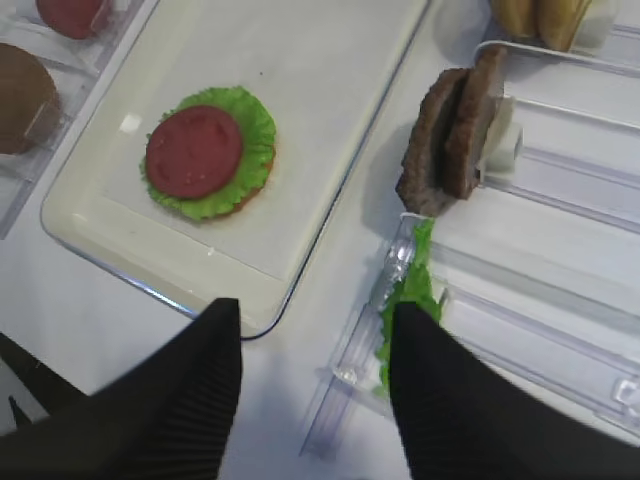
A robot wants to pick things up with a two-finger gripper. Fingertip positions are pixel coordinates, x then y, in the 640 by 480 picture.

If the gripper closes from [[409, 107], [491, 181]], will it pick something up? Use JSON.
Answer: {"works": true}

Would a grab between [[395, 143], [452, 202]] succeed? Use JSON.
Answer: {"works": true}

